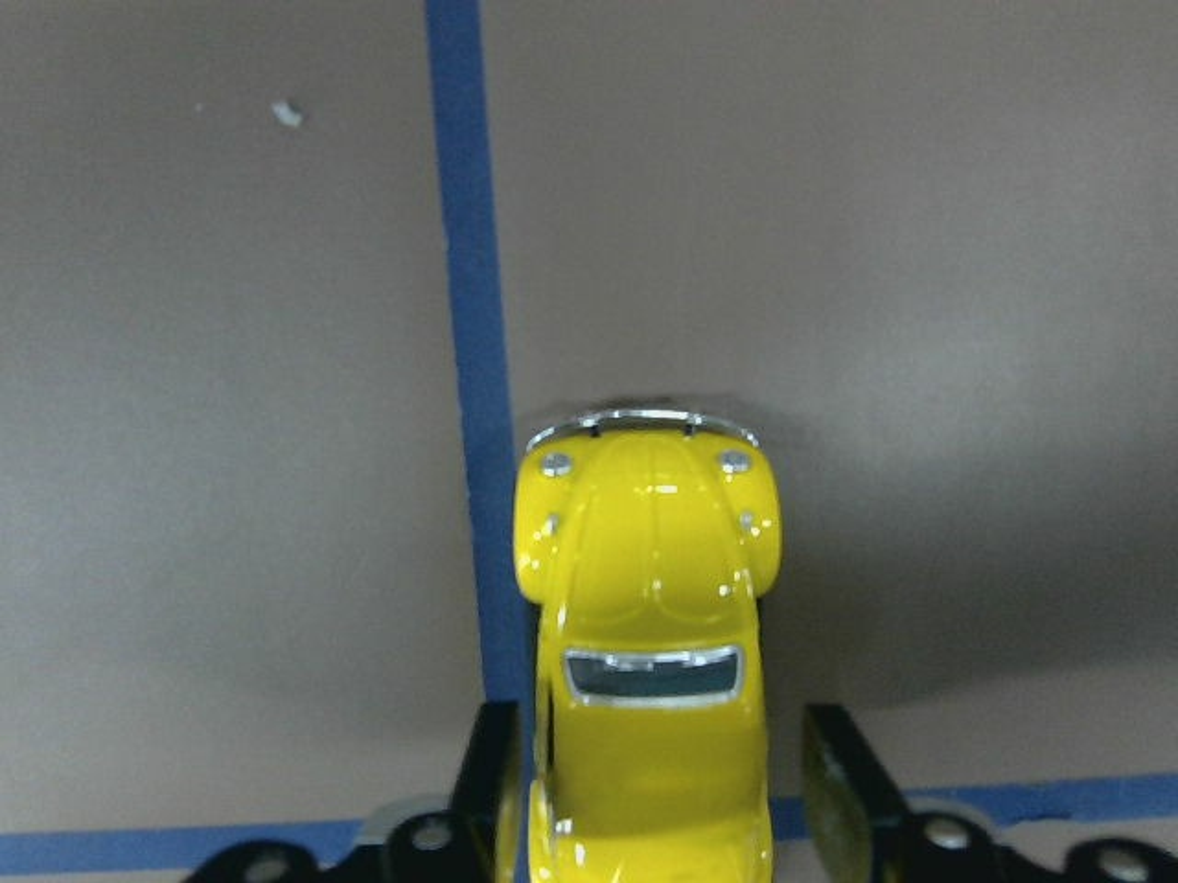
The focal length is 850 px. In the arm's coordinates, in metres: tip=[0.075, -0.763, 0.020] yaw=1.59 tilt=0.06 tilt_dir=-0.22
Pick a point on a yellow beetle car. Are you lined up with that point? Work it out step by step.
Yellow beetle car: pixel (648, 514)
Going straight down, the gripper lands at: (659, 749)
Offset right in the image ≈ -0.003 m
Offset up in the image ≈ 0.048 m
Image right, in the arm's axes = (cos(yaw), sin(yaw)) = (cos(1.59), sin(1.59)) = (-0.019, 1.000)
Image up, in the arm's axes = (-sin(yaw), cos(yaw)) = (-1.000, -0.019)
Move = offset right × image right + offset up × image up = -0.003 × (-0.019, 1.000) + 0.048 × (-1.000, -0.019) = (-0.048, -0.004) m
New position = tip + move = (0.075, -0.763) + (-0.048, -0.004) = (0.027, -0.767) m
Length of the move = √((-0.048)² + (-0.004)²) = 0.048 m
Lined up (within 0.02 m)? 0.048 ≥ 0.02, so no
